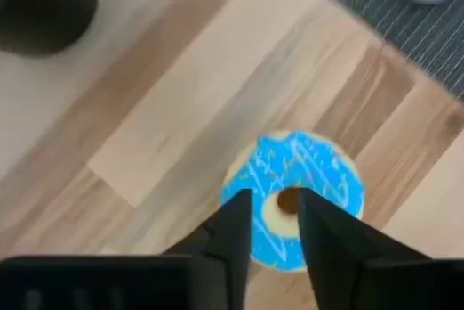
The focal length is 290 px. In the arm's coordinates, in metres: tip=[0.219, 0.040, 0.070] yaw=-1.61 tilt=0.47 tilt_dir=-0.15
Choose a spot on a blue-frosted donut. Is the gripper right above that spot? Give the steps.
Blue-frosted donut: at (293, 161)
Where the gripper would land: (265, 198)
Error right in the image ≈ 0.016 m
Error up in the image ≈ 0.020 m
Image right, in the arm's axes = (cos(yaw), sin(yaw)) = (cos(-1.61), sin(-1.61)) = (-0.039, -0.999)
Image up, in the arm's axes = (-sin(yaw), cos(yaw)) = (0.999, -0.039)
Move = error right · image right + error up · image up = 0.016 · (-0.039, -0.999) + 0.020 · (0.999, -0.039) = (0.019, -0.017) m
New position = tip + move = (0.219, 0.040) + (0.019, -0.017) = (0.238, 0.023) m
Distance to move = √(0.019² + (-0.017)²) = 0.025 m
Lined up (within 0.02 m)? 0.025 ≥ 0.02, so no
